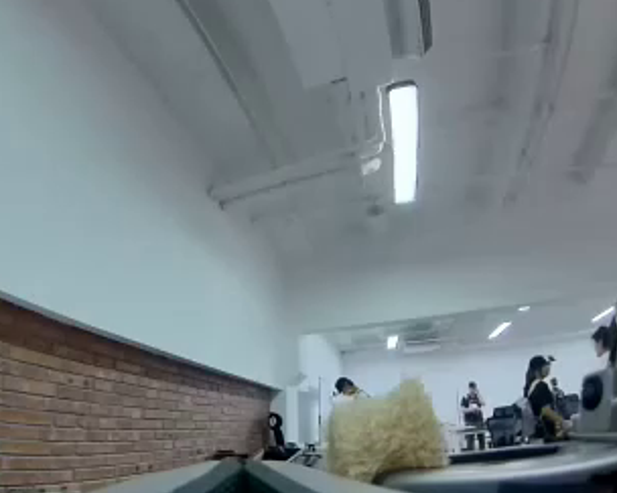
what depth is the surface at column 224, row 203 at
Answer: 2.63m
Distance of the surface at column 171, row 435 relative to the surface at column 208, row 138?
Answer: 2.29m
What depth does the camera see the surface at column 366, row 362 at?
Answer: 5.58m
